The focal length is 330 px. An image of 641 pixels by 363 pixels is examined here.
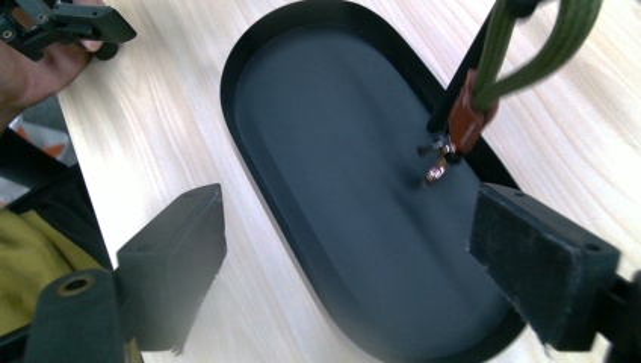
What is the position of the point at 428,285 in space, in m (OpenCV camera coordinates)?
(0.078, 0.075, 0.236)

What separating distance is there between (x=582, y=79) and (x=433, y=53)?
0.405 ft

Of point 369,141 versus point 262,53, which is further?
point 262,53

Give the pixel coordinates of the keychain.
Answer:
(466,120)

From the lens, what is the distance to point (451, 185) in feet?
0.83

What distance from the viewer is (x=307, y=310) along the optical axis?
0.24 meters

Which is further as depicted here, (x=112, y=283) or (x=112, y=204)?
(x=112, y=204)

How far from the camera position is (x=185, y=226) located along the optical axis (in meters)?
0.07

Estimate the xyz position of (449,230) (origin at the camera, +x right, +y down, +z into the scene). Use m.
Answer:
(0.096, 0.037, 0.244)

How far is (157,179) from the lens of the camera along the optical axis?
273 mm

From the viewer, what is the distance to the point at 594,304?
0.205 ft

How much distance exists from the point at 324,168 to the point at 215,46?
0.516ft

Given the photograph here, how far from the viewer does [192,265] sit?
0.07 m

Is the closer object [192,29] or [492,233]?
[492,233]

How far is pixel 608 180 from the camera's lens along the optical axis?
24.9cm

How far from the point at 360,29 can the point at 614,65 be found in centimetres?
21.4

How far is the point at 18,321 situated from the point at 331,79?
0.34 m

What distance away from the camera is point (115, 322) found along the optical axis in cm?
5.1
